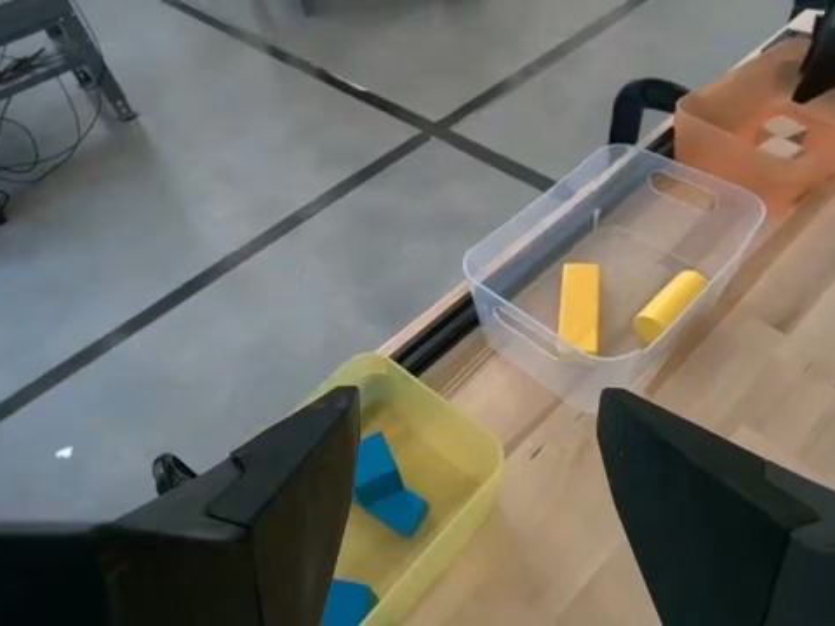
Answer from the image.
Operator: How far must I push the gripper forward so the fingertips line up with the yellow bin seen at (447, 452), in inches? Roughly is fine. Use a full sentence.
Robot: The approach depth from the fingertips to the yellow bin seen at (447, 452) is about 9 in.
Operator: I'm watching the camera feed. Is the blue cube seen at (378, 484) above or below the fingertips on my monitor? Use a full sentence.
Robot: In the photo, the blue cube seen at (378, 484) is below the fingertips.
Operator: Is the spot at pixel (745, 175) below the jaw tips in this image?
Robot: No.
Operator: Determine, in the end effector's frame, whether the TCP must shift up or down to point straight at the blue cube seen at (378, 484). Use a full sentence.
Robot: In gripper coordinates, the vertical direction toward the blue cube seen at (378, 484) is down.
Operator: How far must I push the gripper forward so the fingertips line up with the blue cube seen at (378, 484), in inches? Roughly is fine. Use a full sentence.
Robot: The approach depth from the fingertips to the blue cube seen at (378, 484) is about 8 in.
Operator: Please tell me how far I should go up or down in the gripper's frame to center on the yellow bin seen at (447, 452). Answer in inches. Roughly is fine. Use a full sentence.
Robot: In the gripper's own frame, the vertical correction needed to align with the yellow bin seen at (447, 452) is 6 in down.
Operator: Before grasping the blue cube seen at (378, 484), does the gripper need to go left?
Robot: yes
